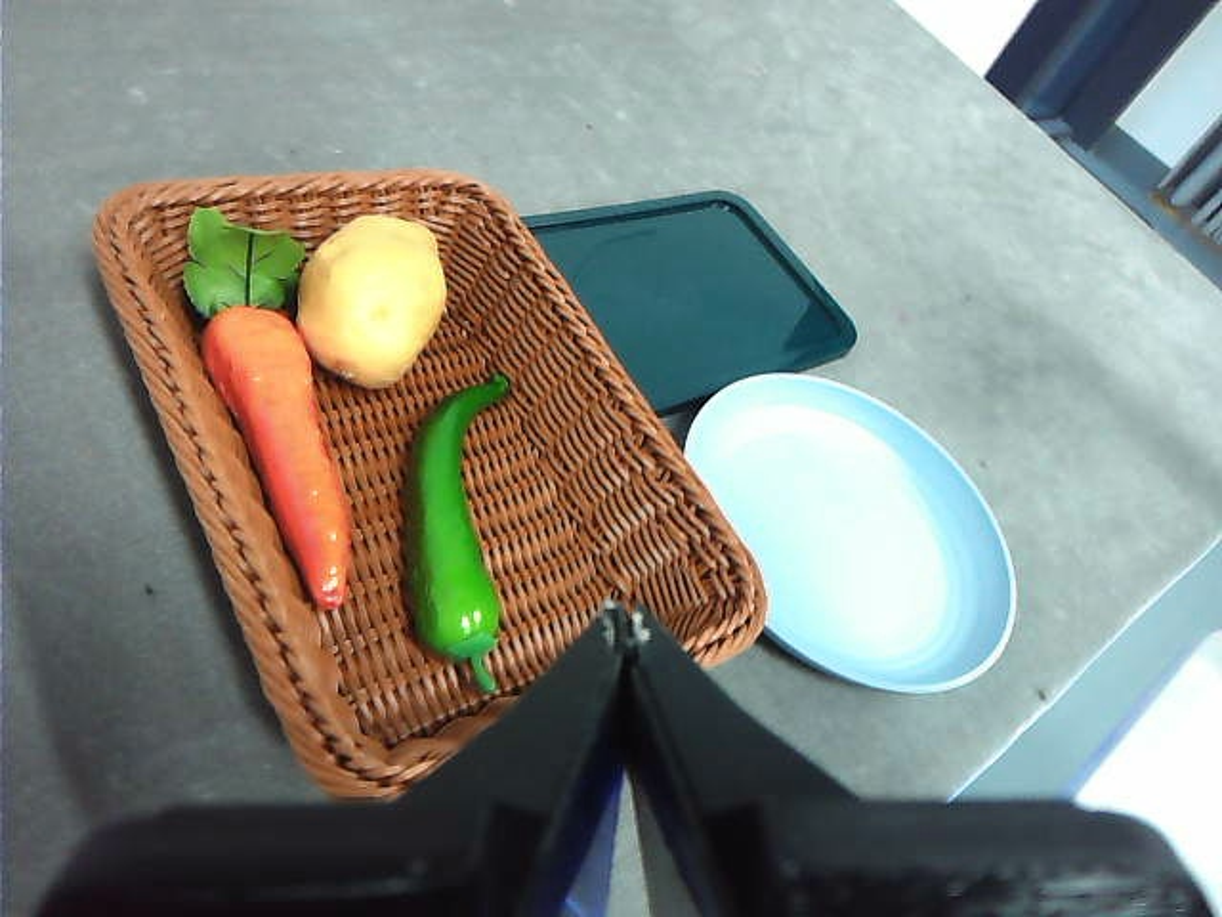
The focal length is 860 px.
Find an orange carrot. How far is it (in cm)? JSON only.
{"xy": [279, 440], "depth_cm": 34.8}
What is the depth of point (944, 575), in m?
0.497
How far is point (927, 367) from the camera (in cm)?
61.8
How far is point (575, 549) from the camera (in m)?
0.406
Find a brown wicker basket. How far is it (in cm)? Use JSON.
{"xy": [631, 497], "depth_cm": 40.2}
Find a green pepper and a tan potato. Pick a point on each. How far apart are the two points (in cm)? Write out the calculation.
Green pepper: at (449, 530), depth ~ 35.2 cm
Tan potato: at (373, 295), depth ~ 37.7 cm
Difference in the image plane ~ 10.7 cm
Depth difference = 37.7 - 35.2 = 2.5 cm
Straight-line distance = sqrt(difference in the image plane**2 + depth difference**2) = sqrt(10.7**2 + 2.5**2) = 11.0 cm
